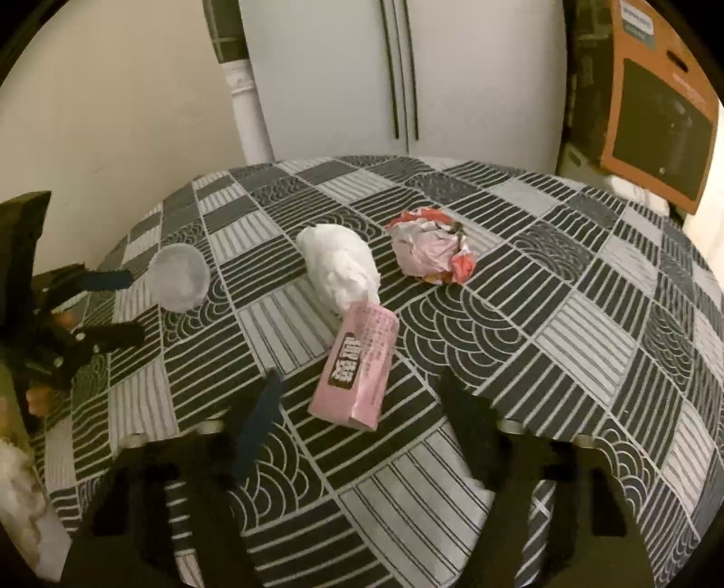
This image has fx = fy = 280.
which one closer to camera, the surface at (430,468) or the surface at (250,215)?
=> surface at (430,468)
The surface at (144,236) is how far from the camera? Answer in cm.
=> 34.9
I need the actual distance from the surface at (430,468) to the surface at (340,95), not the on-screen one. Answer in cm.
=> 93.4
How far from the surface at (250,215) is the surface at (144,236)? Answer in cm.
=> 21.9
Please estimate how far the surface at (547,448) lies from the surface at (398,290). Answer in cm.
=> 14.9
Find the distance between the surface at (521,270) and the camera. Answer in cm.
=> 19.5
Quick one: depth of the surface at (340,95)? Answer in cm.
=> 69.5
Hey, which is nearer the camera, the surface at (547,448) or the surface at (398,290)?
=> surface at (547,448)
